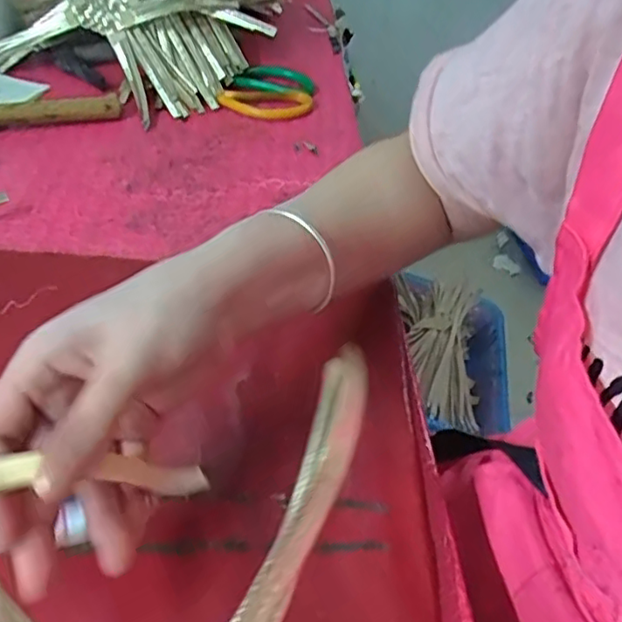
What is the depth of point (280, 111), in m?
0.63
